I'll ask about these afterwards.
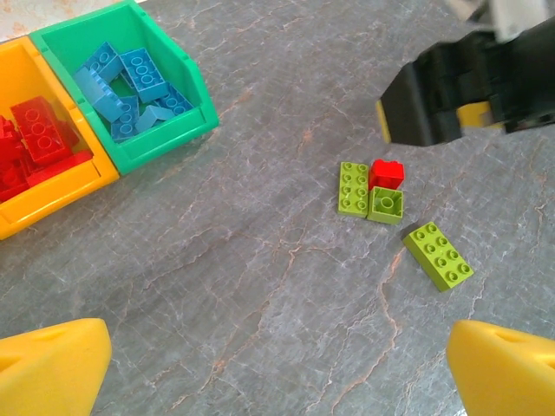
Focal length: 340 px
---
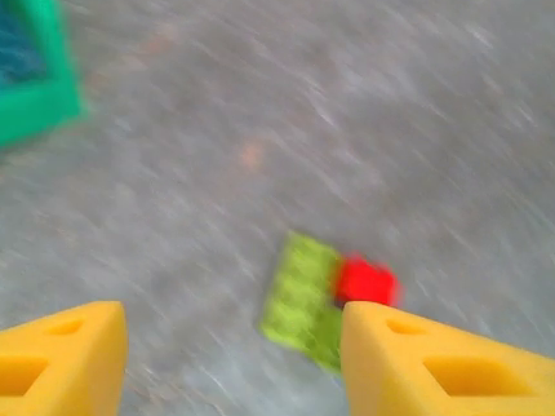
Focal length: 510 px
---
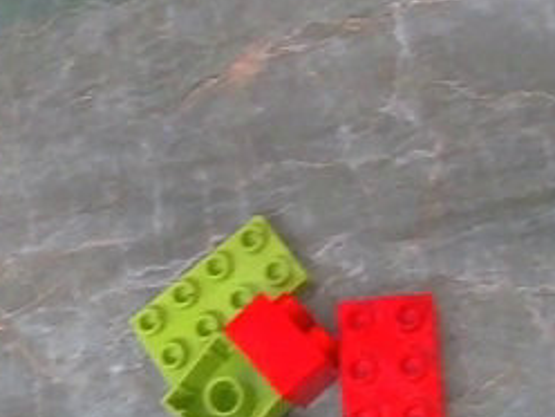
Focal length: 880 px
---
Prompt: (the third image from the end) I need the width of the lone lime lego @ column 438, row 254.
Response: Best guess: 38mm.

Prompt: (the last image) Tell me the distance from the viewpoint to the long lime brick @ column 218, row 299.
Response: Depth: 320mm.

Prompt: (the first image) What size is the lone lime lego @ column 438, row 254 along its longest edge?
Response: That's around 64mm.

